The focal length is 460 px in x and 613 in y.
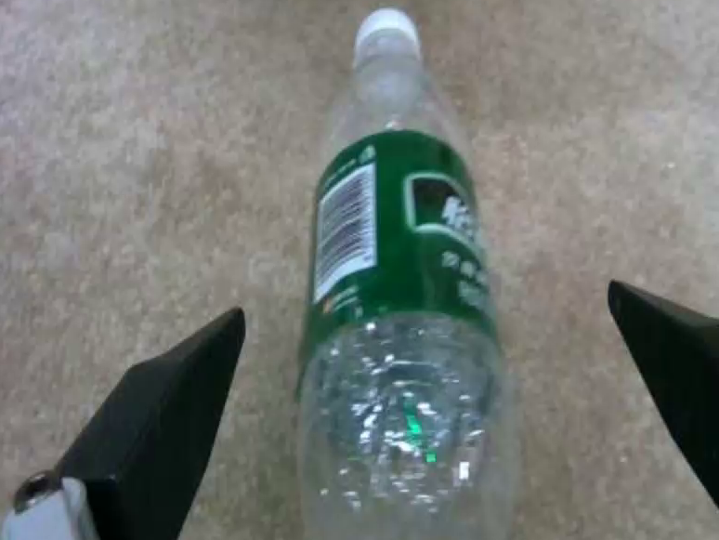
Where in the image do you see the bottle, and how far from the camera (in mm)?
[401, 300], 120 mm

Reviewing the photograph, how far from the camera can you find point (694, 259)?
0.204 metres

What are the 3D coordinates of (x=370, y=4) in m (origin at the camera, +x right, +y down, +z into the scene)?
(0.007, -0.123, 0.280)

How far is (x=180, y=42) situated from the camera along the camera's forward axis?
257 mm

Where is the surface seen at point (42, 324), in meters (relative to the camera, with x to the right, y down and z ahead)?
(-0.120, 0.016, 0.182)

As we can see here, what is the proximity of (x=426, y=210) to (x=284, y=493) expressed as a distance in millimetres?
87

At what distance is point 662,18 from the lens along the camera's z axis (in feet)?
0.943

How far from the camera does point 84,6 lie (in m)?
0.267

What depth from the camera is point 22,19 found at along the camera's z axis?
0.260 metres

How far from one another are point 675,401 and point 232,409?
0.451 feet

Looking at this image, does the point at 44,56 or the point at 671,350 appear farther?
the point at 44,56

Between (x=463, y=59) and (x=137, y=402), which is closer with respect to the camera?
(x=137, y=402)

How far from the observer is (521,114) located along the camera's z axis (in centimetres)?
24.2

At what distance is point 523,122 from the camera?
23.9cm

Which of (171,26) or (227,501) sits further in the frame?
(171,26)

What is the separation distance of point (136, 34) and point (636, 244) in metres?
0.274

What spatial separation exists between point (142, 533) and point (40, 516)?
0.016 m

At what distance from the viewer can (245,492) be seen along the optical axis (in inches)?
6.19
